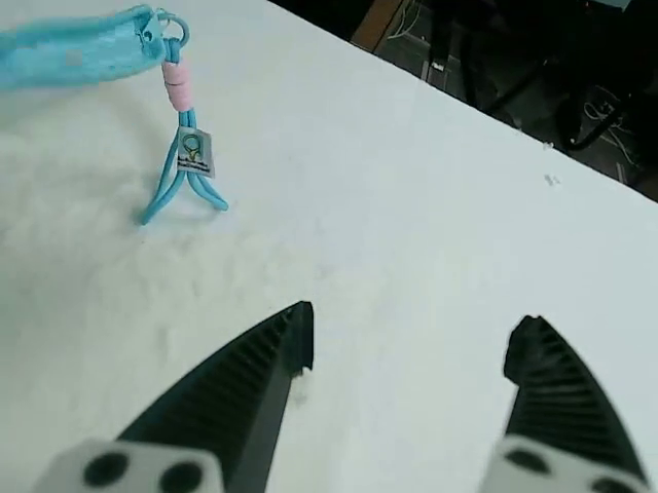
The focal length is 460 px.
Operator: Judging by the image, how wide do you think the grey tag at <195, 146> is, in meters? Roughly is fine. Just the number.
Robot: 0.02
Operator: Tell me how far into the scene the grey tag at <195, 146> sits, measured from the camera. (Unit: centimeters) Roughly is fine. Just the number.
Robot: 31
